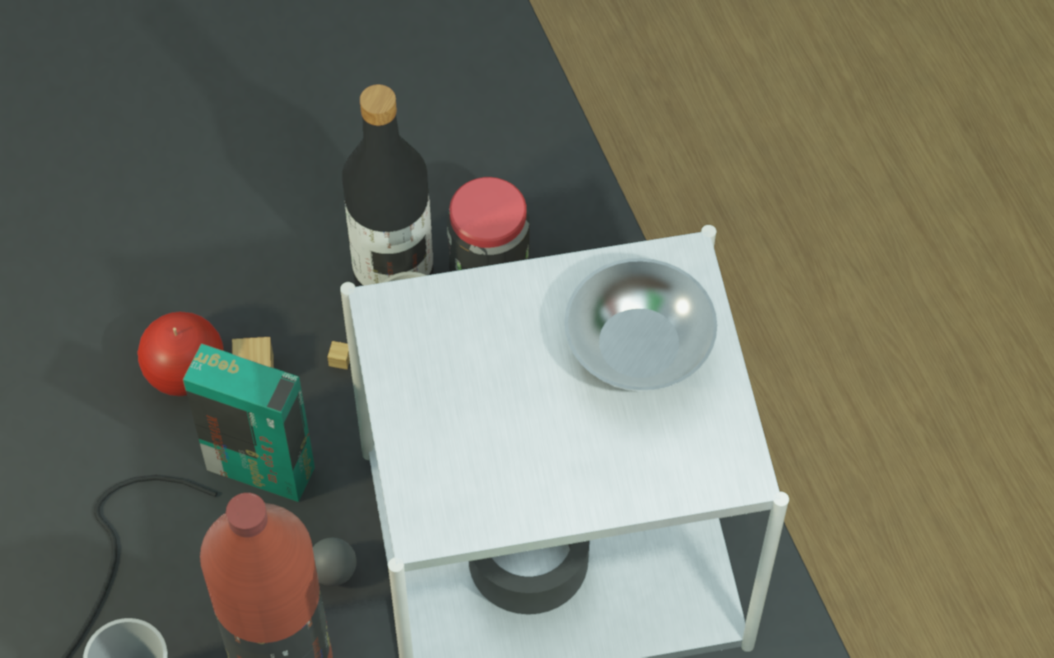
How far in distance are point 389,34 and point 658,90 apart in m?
0.798

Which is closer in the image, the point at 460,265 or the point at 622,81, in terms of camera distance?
the point at 460,265

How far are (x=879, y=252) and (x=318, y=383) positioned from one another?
41.22 inches

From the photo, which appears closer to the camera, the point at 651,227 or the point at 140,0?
the point at 140,0

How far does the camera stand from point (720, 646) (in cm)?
200.6

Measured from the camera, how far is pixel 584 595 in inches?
79.64

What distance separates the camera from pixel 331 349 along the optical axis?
2.144 meters

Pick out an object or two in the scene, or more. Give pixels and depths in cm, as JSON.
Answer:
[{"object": "jar", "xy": [487, 225], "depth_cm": 210.8}, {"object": "ball", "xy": [333, 561], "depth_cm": 201.1}]

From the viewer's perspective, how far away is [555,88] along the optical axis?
231.5 cm

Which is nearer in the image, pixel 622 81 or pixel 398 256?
pixel 398 256

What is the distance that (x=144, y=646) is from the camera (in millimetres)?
1961

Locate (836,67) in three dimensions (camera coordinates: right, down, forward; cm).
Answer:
(41.8, -35.3, 310.0)

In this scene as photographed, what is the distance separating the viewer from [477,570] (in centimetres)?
199.0

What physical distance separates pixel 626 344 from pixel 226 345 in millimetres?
501

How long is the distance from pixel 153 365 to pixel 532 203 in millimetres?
411

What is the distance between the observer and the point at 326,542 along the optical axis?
6.633 feet

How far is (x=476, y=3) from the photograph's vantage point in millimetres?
2368

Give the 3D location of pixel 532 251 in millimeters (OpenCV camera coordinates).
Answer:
(5, -75, 2219)
